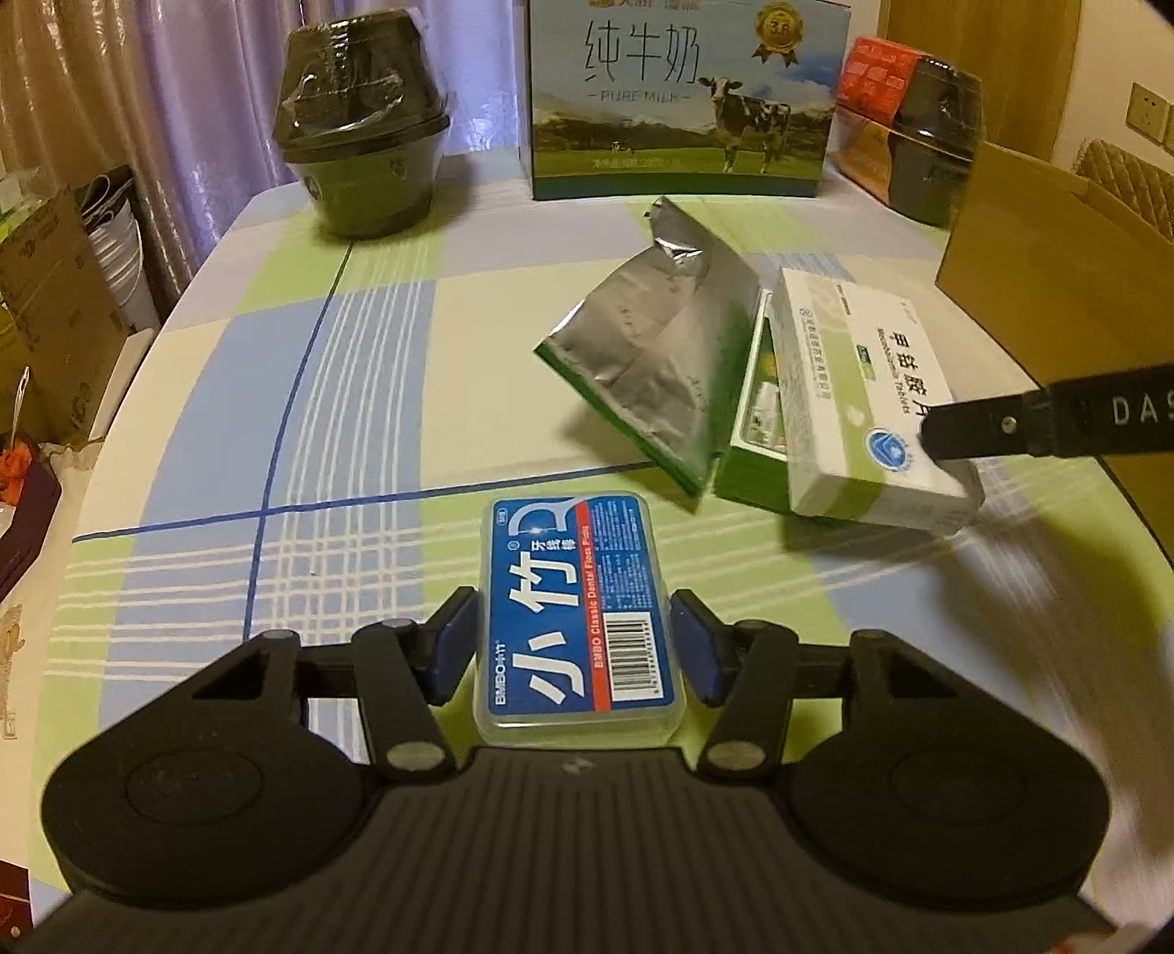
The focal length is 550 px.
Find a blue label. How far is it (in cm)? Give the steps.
Position in the image: (577, 630)
Edge pixels: (487, 609), (657, 600)
Apparent size = √((657 - 487)² + (609 - 600)²) = 170 px
Physical size ≈ 4.5 cm
Depth = focal length × physical size / apparent size = 550 × 4.5 / 170 = 14.6 cm
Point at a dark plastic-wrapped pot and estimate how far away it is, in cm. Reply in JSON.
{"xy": [360, 124], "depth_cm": 28.4}
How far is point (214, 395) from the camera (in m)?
0.256
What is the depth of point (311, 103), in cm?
26.7
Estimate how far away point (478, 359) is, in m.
0.273
